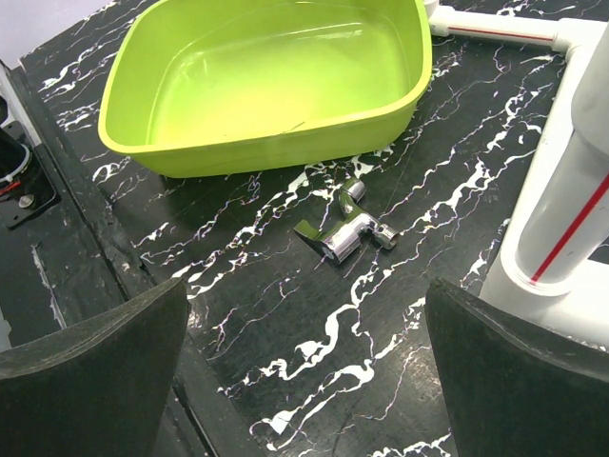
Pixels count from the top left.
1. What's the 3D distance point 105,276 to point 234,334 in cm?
It's about 17.1 cm.
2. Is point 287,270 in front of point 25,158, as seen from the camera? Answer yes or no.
Yes.
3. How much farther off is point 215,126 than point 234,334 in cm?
Approximately 14.4 cm.
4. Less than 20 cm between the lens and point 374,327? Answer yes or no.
No.
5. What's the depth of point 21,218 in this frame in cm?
It's about 50.7 cm away.
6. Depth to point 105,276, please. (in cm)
It's 44.5 cm away.
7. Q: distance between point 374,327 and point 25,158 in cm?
Roughly 49.6 cm in a straight line.
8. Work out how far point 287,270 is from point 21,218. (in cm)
My estimate is 35.2 cm.
